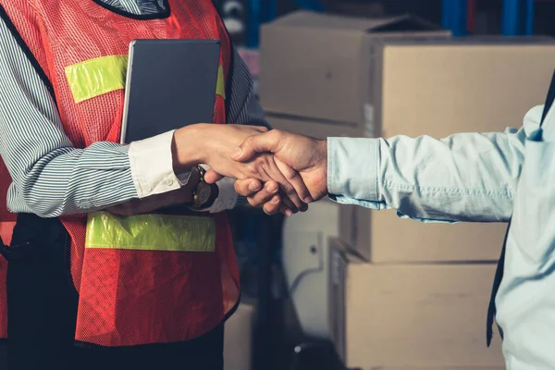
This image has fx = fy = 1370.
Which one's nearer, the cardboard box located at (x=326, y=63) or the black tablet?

The black tablet

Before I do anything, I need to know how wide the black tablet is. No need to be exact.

0.2 m

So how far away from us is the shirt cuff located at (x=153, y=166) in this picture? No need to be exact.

2.4 m

